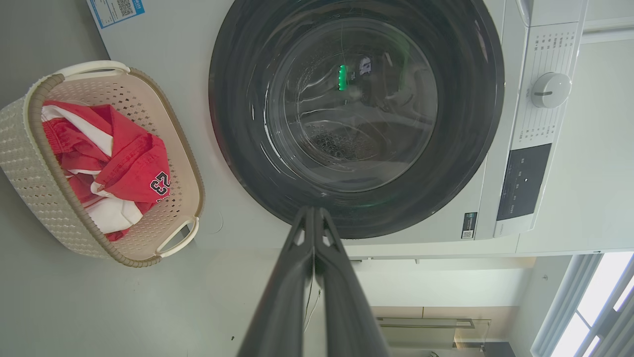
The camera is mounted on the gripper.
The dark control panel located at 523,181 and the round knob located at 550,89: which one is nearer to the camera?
It looks like the round knob is nearer.
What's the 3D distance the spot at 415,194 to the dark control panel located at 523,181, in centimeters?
I get 20.4 centimeters.
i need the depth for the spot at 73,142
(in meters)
Looks like 0.337 meters.
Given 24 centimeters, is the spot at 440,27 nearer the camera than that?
no
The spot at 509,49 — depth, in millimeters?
It's roughly 354 millimeters from the lens.
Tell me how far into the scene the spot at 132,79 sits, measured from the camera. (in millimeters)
376 millimeters, roughly.
